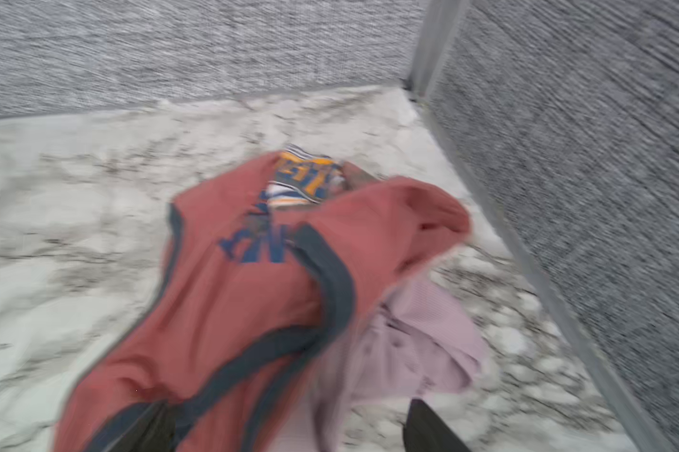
[request] Is the pointing axis of your fingers within 1 inch of the salmon garment seen at x=234, y=308?
[reply] nope
[request] Along the approach axis, how far is the salmon garment seen at x=234, y=308 ahead of the jaws? Use a full sentence.
[reply] The axial distance from the jaws to the salmon garment seen at x=234, y=308 is 3.8 inches.
